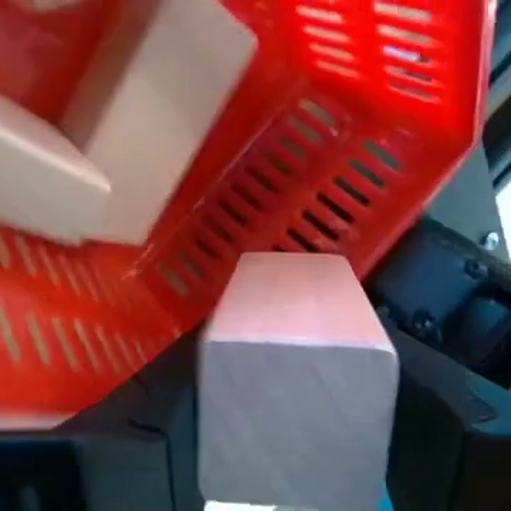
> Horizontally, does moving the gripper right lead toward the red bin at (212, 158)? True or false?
False.
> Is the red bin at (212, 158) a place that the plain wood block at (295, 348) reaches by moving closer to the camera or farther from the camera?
Farther.
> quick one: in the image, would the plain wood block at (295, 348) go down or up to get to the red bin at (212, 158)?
Up.
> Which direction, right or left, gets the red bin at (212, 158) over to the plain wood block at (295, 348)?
Right.
